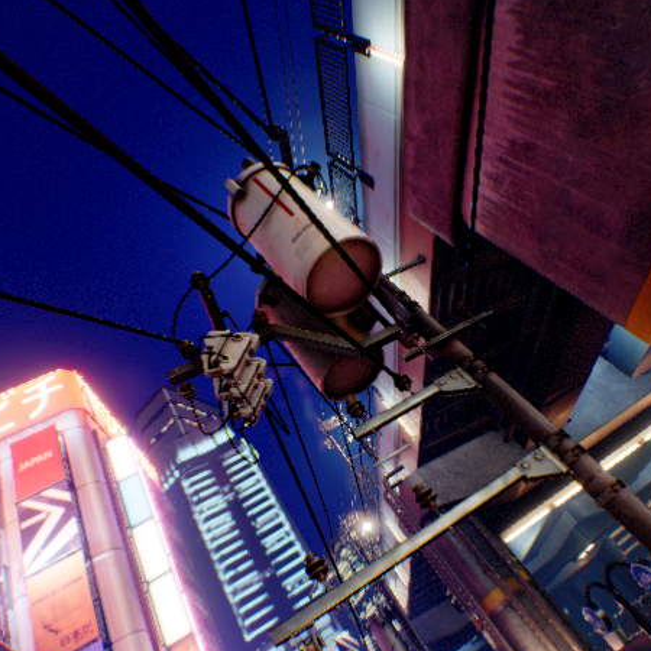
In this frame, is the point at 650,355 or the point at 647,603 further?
the point at 647,603

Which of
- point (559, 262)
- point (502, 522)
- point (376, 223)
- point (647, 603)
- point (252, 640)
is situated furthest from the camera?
point (252, 640)

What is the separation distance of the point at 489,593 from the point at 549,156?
40.9ft

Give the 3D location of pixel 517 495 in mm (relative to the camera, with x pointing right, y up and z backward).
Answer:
(6716, -5962, -15377)

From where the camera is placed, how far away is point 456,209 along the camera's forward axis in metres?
6.92

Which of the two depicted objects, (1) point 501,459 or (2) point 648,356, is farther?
(2) point 648,356

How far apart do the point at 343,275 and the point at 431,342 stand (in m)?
0.97

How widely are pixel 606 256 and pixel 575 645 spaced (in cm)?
1170

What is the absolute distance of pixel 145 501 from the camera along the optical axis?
27.0 meters

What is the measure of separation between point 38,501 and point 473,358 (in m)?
28.4

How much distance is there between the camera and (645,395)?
16313mm

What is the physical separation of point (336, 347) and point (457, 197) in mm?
3727

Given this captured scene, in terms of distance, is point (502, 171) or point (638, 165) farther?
point (502, 171)

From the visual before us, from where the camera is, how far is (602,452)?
16328 millimetres

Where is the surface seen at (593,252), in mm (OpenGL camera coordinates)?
(3018, 800, -5131)

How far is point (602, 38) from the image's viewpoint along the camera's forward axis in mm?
4259

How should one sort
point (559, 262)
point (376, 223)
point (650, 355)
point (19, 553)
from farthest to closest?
point (19, 553) > point (650, 355) > point (376, 223) > point (559, 262)

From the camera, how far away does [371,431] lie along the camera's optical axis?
358 cm

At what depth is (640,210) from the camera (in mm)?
4495

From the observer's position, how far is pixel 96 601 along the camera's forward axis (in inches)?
851

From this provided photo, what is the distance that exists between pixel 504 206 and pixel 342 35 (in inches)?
200

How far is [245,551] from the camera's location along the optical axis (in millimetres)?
74216

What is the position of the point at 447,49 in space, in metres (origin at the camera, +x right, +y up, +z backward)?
(1.50, 3.30, -5.84)
